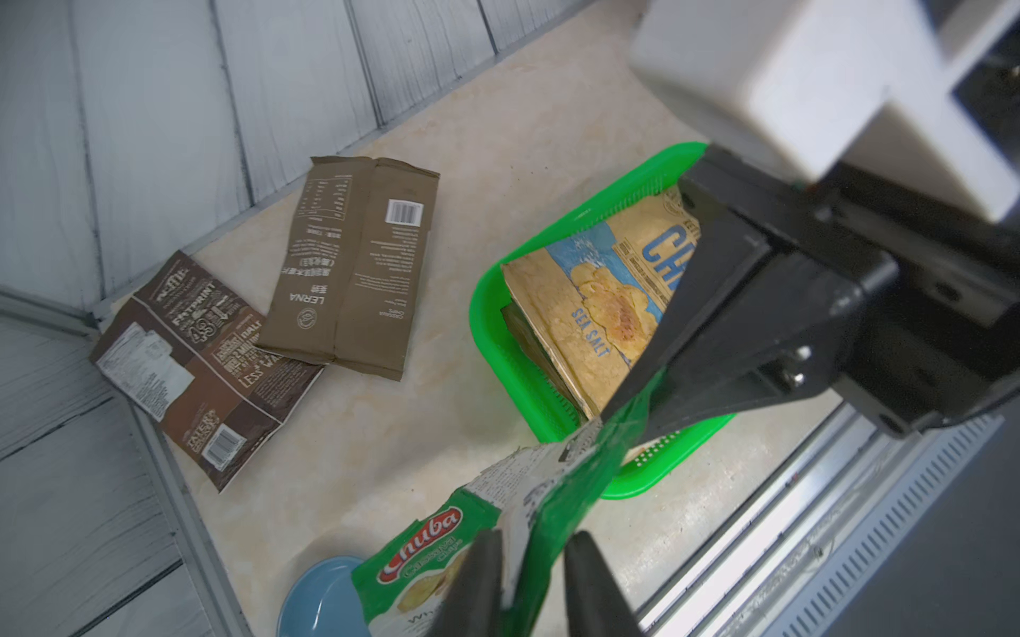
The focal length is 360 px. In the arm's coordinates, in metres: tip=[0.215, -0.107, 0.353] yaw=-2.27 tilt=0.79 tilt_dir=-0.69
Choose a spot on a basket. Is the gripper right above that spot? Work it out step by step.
Basket: at (486, 308)
Spot straight below the gripper: (521, 535)
Error right in the picture ~ -0.039 m
Error up in the picture ~ 0.166 m
Picture right, in the arm's axes = (cos(yaw), sin(yaw)) = (cos(-2.27), sin(-2.27)) = (-0.644, -0.765)
Picture up, in the arm's axes = (-sin(yaw), cos(yaw)) = (0.765, -0.644)
Move = error right * picture right + error up * picture up = -0.039 * (-0.644, -0.765) + 0.166 * (0.765, -0.644) = (0.152, -0.077) m
Target = tip + move = (0.215, -0.107) + (0.152, -0.077) = (0.367, -0.184) m
Distance to move = sqrt(0.152**2 + (-0.077)**2) = 0.170 m
Lined up (within 0.02 m)? 0.170 >= 0.02, so no
